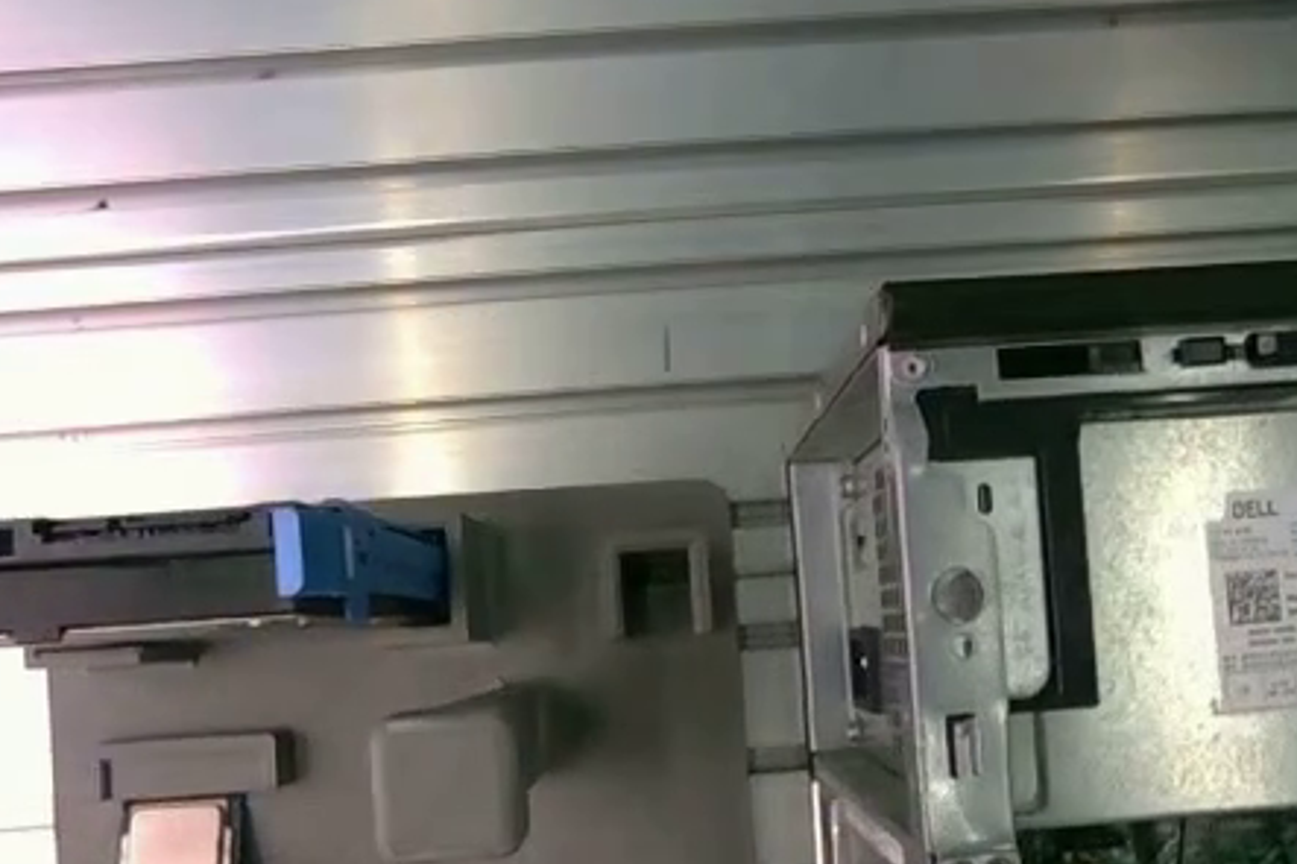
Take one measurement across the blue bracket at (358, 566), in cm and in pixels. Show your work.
True span ≈ 2.4 cm
Opposite edges: (358, 511), (358, 622)
Span in the image = 622 - 511 = 111 px
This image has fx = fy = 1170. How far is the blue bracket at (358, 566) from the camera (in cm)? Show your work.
Depth = focal length × true span / span in the image = 1170 × 2.4 / 111 = 25.3 cm
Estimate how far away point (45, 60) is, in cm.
38.2
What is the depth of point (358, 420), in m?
0.378
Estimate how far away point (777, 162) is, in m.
0.385
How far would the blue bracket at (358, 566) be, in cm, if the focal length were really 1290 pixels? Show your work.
Depth = focal length × true span / span in the image = 1290 × 2.4 / 111 = 27.9 cm
